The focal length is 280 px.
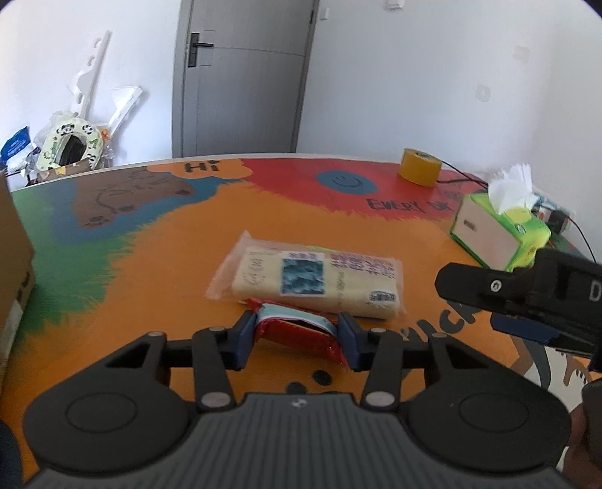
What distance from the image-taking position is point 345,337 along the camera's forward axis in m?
0.122

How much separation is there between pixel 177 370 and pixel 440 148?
0.975 meters

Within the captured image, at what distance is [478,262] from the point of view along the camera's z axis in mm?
276

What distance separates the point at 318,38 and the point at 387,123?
2.988 ft

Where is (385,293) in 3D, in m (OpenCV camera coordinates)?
(0.058, 0.028, 0.179)

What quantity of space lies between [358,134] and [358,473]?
1.369 metres

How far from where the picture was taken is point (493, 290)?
8.9cm

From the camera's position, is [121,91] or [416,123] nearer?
[416,123]

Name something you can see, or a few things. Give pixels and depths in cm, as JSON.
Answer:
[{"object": "cream pack", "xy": [316, 283], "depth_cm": 17.8}, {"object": "red pack", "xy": [297, 331], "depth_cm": 13.3}]

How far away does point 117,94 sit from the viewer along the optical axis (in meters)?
1.190

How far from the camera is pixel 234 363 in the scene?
3.92 inches

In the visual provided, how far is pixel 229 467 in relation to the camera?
0.038 m

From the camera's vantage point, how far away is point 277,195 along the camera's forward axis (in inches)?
13.16

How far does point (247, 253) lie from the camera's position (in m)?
0.188

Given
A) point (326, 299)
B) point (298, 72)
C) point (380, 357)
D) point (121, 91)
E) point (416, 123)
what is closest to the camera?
point (380, 357)

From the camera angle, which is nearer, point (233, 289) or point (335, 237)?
point (233, 289)

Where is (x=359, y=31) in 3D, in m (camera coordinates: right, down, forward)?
(0.302, -1.087, 1.044)

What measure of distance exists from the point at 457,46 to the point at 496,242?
0.824 m
